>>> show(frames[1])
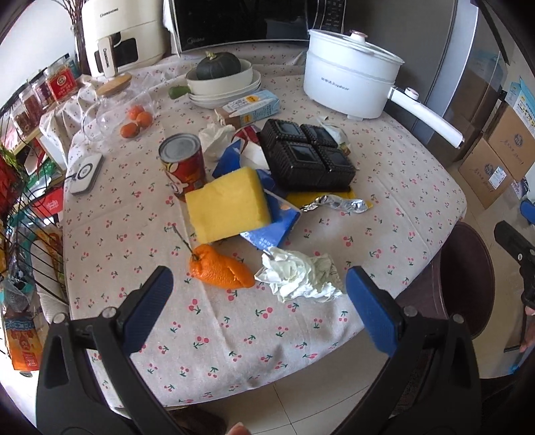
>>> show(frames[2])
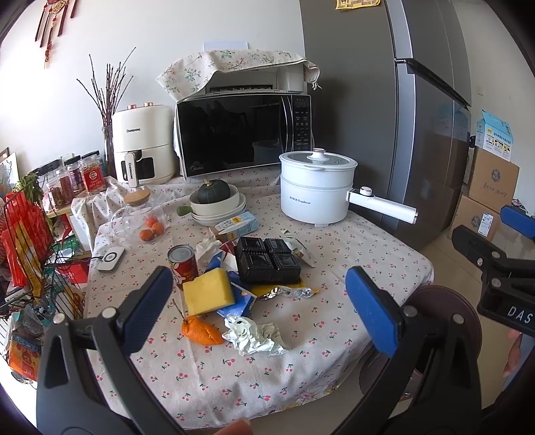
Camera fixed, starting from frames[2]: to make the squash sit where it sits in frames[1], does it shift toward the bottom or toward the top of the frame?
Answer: toward the top
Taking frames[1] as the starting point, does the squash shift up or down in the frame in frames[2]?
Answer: down
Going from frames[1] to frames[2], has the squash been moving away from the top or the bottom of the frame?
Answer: the top
